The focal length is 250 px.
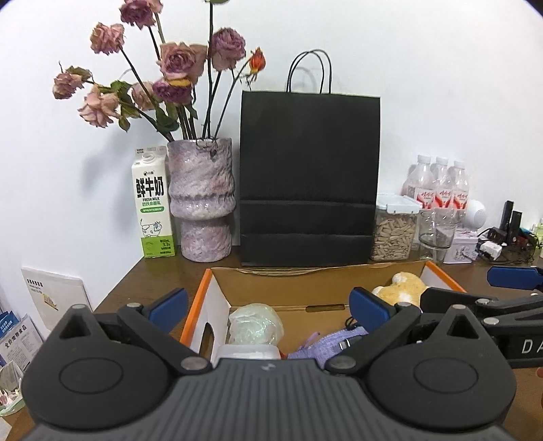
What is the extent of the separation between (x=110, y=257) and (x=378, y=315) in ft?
2.454

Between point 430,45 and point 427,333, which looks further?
point 430,45

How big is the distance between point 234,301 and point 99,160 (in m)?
0.528

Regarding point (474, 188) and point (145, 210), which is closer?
point (145, 210)

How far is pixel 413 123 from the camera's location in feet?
1.646

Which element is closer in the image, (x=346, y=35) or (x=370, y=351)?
(x=370, y=351)

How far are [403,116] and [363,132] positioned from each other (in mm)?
201

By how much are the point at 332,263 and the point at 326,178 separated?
0.544ft

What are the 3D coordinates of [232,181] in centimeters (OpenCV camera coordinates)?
(-7.0, -8.9, 48.6)

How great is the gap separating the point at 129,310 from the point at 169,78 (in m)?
0.336

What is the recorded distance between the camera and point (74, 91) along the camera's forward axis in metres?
0.326

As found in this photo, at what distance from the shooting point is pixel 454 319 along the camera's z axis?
0.073 m

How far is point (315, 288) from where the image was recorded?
34.6 centimetres

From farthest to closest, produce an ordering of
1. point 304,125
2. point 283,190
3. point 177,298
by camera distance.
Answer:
point 283,190
point 304,125
point 177,298

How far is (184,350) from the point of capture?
2.53 inches

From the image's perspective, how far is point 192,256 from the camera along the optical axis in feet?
1.639

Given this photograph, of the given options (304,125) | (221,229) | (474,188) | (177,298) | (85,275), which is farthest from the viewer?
(85,275)

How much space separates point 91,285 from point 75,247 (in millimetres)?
138

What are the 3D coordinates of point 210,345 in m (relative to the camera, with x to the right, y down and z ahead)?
(-0.063, 0.126, 0.245)

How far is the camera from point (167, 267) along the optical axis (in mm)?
480

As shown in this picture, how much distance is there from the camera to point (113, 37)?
27.6cm

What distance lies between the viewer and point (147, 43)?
1.465ft

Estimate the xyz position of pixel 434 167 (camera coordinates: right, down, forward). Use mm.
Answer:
(409, -146, 517)
